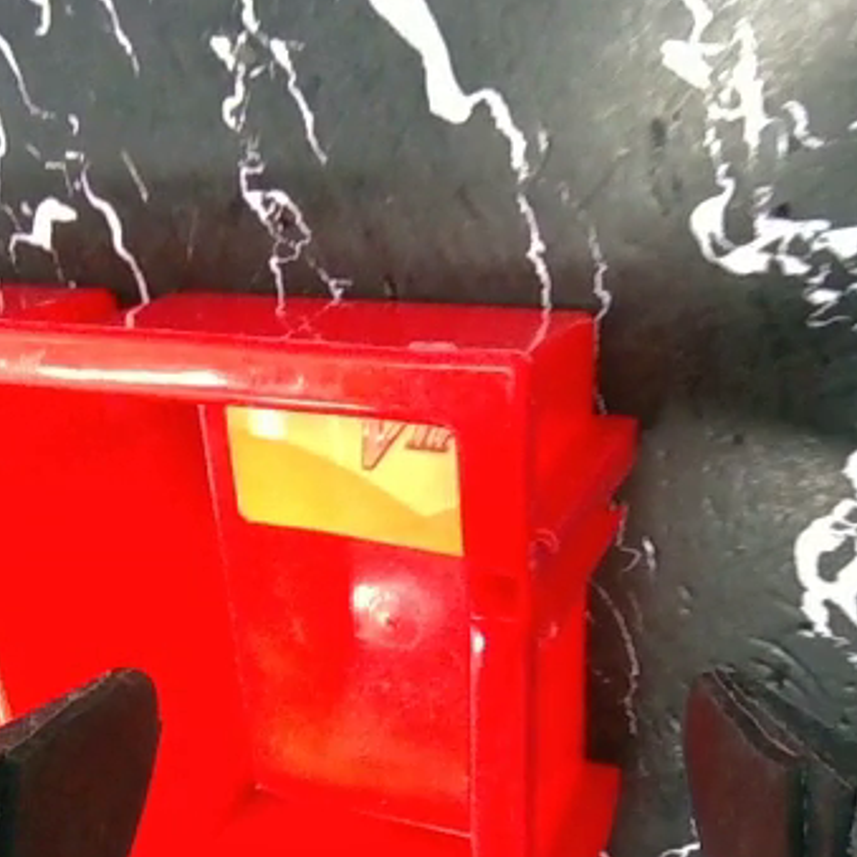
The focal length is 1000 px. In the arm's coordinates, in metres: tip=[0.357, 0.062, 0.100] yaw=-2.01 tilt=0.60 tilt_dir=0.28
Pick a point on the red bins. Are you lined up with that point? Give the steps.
Red bins: at (534, 721)
Spot straight below the gripper: (453, 648)
Offset right in the image ≈ 0.012 m
Offset up in the image ≈ -0.014 m
Image right, in the arm's axes = (cos(yaw), sin(yaw)) = (cos(-2.01), sin(-2.01)) = (-0.425, -0.905)
Image up, in the arm's axes = (-sin(yaw), cos(yaw)) = (0.905, -0.425)
Move = offset right × image right + offset up × image up = 0.012 × (-0.425, -0.905) + (-0.014) × (0.905, -0.425) = (-0.018, -0.005) m
New position = tip + move = (0.357, 0.062) + (-0.018, -0.005) = (0.339, 0.057) m
Length of the move = √((-0.018)² + (-0.005)²) = 0.019 m
Lined up (within 0.02 m)? 0.019 < 0.02, so yes
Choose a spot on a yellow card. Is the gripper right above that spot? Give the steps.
Yellow card: at (347, 479)
Spot straight below the gripper: (453, 648)
Offset right in the image ≈ -0.057 m
Offset up in the image ≈ -0.001 m
Image right, in the arm's axes = (cos(yaw), sin(yaw)) = (cos(-2.01), sin(-2.01)) = (-0.425, -0.905)
Image up, in the arm's axes = (-sin(yaw), cos(yaw)) = (0.905, -0.425)
Move = offset right × image right + offset up × image up = -0.057 × (-0.425, -0.905) + (-0.001) × (0.905, -0.425) = (0.023, 0.052) m
New position = tip + move = (0.357, 0.062) + (0.023, 0.052) = (0.380, 0.114) m
Length of the move = √(0.023² + 0.052²) = 0.057 m
Lined up (within 0.02 m)? 0.057 ≥ 0.02, so no
